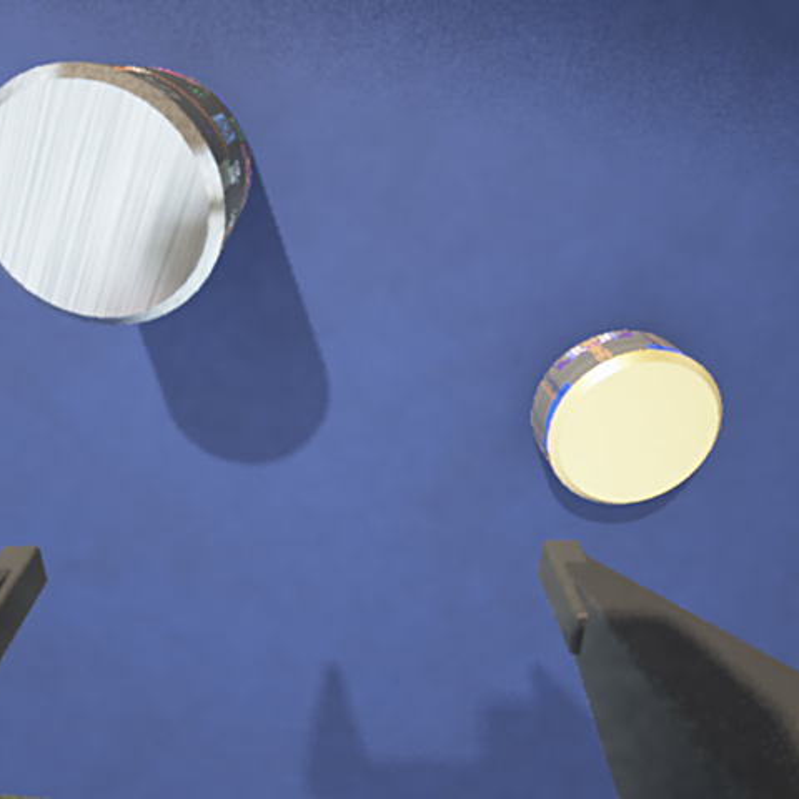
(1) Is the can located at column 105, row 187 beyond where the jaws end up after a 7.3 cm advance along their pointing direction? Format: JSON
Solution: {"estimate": true}
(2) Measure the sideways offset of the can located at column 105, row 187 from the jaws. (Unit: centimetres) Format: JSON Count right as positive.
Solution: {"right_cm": -5.7}
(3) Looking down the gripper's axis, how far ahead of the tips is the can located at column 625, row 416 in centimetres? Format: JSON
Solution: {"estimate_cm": 17.8}
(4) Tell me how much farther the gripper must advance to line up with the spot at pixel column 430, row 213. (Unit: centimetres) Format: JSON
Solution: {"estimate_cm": 20.7}
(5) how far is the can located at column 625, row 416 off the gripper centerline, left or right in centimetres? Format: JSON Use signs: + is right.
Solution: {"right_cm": 14.5}
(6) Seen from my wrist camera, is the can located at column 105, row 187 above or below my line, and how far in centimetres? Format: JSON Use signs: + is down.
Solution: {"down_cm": -5.7}
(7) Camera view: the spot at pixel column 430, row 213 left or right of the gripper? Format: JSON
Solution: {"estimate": "right"}
